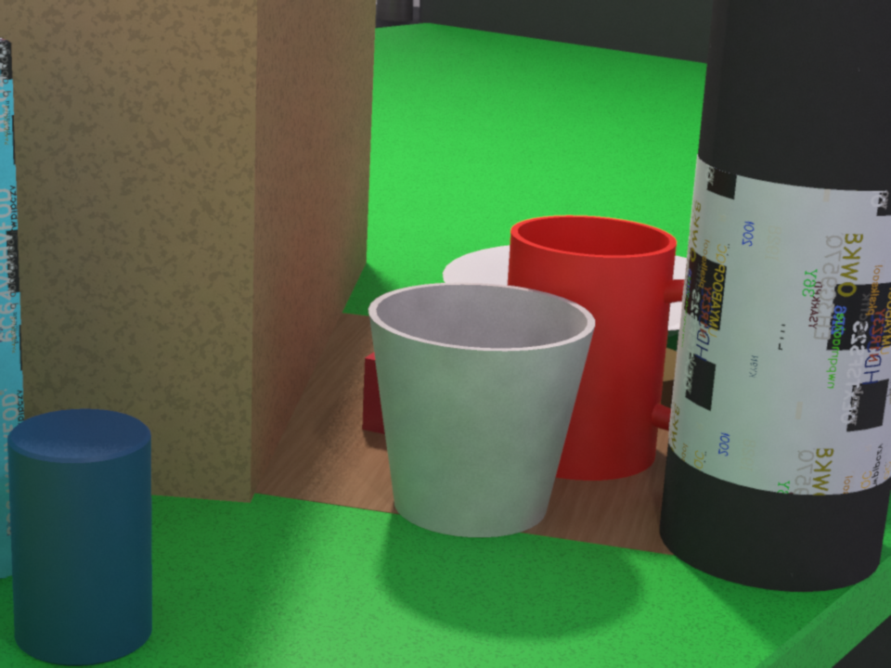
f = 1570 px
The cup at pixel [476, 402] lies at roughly 23.5 in from the camera.
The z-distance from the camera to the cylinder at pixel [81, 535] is 19.7 in.
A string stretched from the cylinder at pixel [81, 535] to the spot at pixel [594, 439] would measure 10.0 in.
